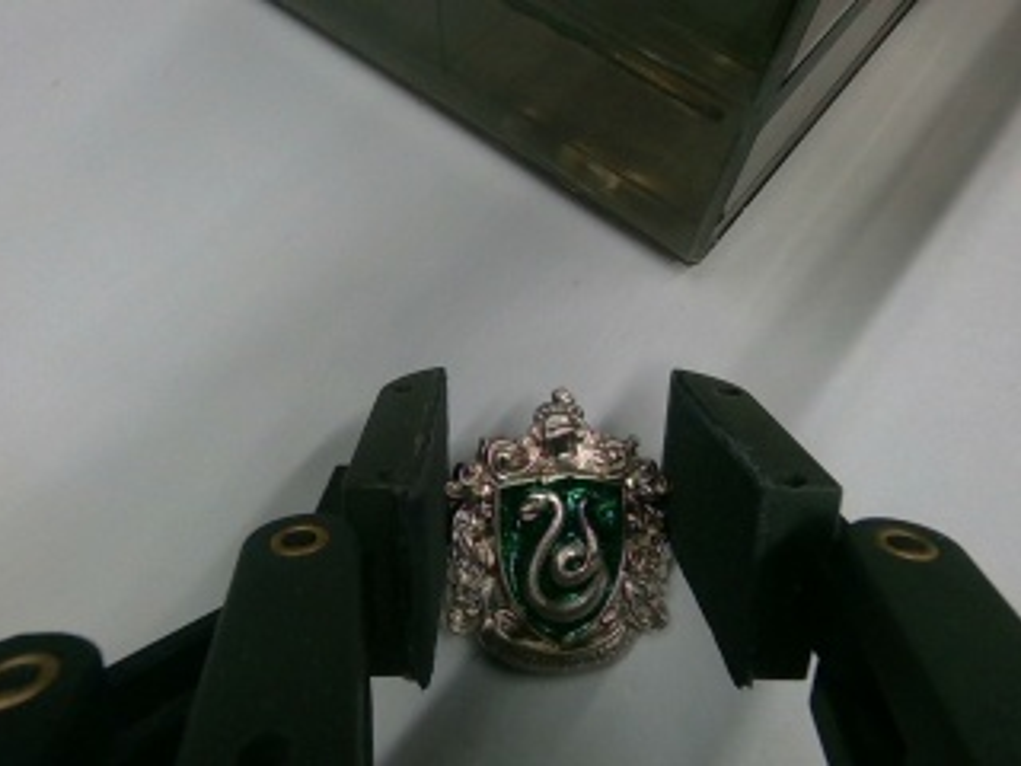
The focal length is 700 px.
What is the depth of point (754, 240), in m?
0.137
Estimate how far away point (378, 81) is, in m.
0.149
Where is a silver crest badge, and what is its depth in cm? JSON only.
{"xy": [559, 560], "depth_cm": 8.4}
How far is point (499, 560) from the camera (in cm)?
8.5
